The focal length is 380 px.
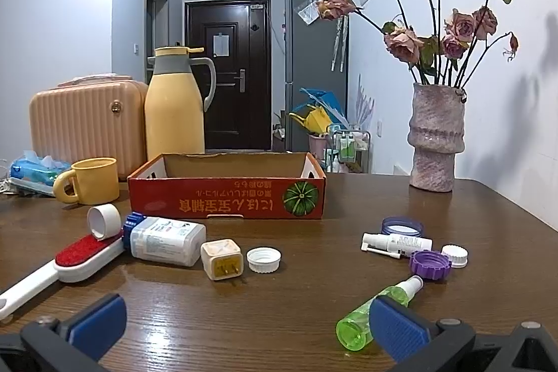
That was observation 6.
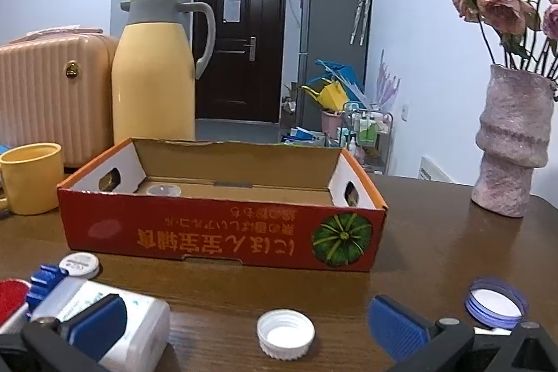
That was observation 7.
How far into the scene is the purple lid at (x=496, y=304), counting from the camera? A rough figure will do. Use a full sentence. The camera's distance to the purple lid at (x=496, y=304) comes out to 30 cm.
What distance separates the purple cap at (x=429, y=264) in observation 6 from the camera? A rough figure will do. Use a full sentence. The camera sees the purple cap at (x=429, y=264) in observation 6 at a depth of 42 cm.
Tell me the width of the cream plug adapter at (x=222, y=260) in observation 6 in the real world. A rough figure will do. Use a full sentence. From the image, the width of the cream plug adapter at (x=222, y=260) in observation 6 is estimated at 5 cm.
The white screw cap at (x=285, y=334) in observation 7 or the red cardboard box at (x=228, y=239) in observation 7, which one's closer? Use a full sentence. Out of the red cardboard box at (x=228, y=239) in observation 7 and the white screw cap at (x=285, y=334) in observation 7, closest to the camera is the white screw cap.
